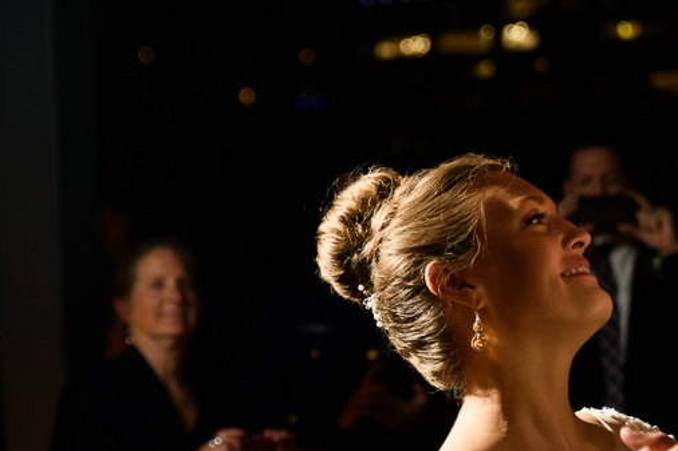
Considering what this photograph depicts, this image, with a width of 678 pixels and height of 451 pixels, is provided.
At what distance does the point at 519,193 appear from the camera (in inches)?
68.1

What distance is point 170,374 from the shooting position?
348cm

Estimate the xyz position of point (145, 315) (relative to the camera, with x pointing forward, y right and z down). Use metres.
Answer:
(3.48, -0.54, 0.25)

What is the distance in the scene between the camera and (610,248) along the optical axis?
3.70 metres

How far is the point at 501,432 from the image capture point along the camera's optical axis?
5.52ft

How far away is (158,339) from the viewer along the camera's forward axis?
3.47m

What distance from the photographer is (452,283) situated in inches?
66.7

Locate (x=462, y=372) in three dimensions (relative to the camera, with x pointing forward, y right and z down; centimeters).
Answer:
(176, 18, 21)

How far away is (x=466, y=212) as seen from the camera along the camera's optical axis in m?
1.71

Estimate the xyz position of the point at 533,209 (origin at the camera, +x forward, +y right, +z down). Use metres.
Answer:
(1.72, 0.27, -0.02)

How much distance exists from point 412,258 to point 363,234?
0.16 metres

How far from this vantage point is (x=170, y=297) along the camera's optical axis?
3.46 metres

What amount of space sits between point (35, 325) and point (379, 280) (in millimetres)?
2883

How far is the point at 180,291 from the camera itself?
3.47 meters
